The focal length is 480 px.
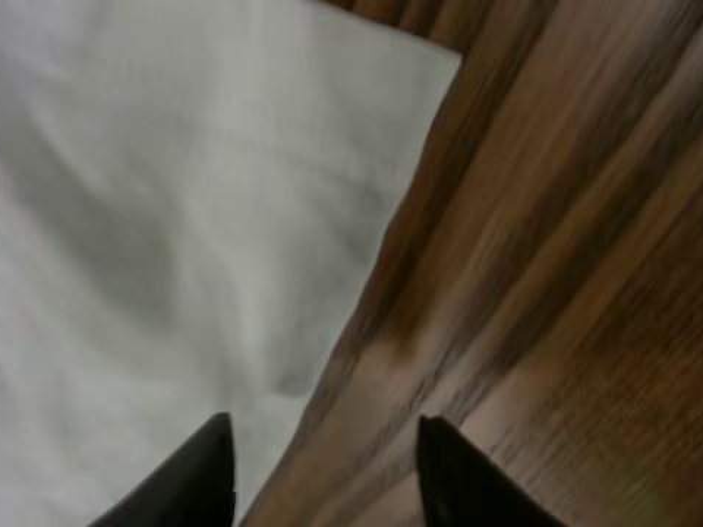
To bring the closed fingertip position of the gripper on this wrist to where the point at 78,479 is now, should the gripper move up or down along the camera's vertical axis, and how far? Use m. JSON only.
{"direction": "down", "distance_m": 0.024}

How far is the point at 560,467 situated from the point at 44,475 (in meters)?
0.135

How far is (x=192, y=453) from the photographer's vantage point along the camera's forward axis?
2.85 inches

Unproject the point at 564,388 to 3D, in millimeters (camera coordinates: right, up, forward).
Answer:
(48, -28, 108)

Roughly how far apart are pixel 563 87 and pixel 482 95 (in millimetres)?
14

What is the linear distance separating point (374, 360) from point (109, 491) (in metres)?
0.084

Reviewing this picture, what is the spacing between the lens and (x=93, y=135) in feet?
0.300

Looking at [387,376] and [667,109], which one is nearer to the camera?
[667,109]

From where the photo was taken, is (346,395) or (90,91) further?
(346,395)

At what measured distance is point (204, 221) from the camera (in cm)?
9.7

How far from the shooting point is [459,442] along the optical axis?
0.257 feet

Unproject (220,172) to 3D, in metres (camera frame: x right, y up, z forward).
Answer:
(-0.026, 0.018, 0.093)

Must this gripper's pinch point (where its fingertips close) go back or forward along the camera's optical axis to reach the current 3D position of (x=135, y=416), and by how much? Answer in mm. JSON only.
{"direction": "forward", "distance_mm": 22}

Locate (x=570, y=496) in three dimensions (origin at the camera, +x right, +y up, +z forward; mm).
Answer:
(55, -59, 120)

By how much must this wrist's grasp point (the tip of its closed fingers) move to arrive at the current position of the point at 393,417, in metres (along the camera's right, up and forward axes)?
(0.013, -0.002, 0.018)

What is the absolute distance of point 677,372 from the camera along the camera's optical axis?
0.345ft

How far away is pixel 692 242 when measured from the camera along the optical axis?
94mm

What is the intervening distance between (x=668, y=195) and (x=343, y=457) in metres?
0.091

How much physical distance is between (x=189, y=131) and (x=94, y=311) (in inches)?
1.90

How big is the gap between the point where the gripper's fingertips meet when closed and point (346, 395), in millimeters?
17

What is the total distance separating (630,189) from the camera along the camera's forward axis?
0.091 m

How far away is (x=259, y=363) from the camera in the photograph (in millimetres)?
108

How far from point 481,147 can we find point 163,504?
0.252 feet

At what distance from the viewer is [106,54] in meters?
0.086
